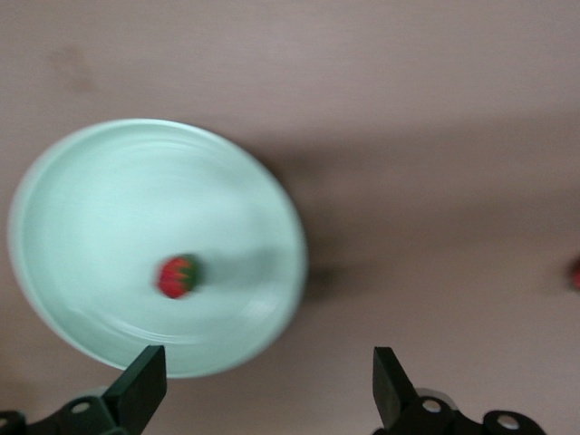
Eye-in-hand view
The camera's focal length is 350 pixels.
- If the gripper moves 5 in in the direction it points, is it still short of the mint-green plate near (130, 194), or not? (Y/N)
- N
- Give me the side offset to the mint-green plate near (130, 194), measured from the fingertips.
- Left by 4.2 in
